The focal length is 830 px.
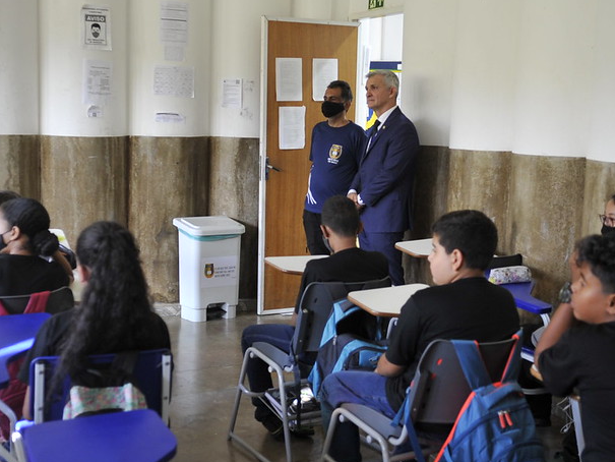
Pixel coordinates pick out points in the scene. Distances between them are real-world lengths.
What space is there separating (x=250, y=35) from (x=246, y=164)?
989 mm

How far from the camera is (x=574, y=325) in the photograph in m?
2.53

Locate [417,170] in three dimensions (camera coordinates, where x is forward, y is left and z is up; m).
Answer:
(5.89, -0.77, 0.43)

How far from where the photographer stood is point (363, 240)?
5739mm

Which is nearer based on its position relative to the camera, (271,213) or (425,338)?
(425,338)

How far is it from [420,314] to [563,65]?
263cm

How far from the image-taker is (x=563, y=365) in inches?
83.5

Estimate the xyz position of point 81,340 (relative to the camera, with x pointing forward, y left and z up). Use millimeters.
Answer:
(2293, 627, -303)

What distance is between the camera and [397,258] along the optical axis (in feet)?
18.4

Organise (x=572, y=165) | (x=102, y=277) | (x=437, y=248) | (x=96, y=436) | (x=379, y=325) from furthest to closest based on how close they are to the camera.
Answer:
(x=572, y=165)
(x=379, y=325)
(x=437, y=248)
(x=102, y=277)
(x=96, y=436)

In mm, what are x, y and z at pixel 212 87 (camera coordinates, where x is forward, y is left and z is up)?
(6493, 739, 1123)

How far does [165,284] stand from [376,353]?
3.46 m

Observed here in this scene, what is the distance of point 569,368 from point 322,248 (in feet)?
13.1

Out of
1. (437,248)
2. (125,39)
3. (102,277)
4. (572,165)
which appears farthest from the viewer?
(125,39)

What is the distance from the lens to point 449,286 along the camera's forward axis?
8.80 ft

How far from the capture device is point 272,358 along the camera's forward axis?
3.58 m

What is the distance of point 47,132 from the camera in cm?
604

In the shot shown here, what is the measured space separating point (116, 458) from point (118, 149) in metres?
4.67

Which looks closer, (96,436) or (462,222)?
(96,436)

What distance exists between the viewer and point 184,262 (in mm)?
6235

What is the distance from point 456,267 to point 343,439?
31.9 inches

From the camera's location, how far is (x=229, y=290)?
6.30 metres
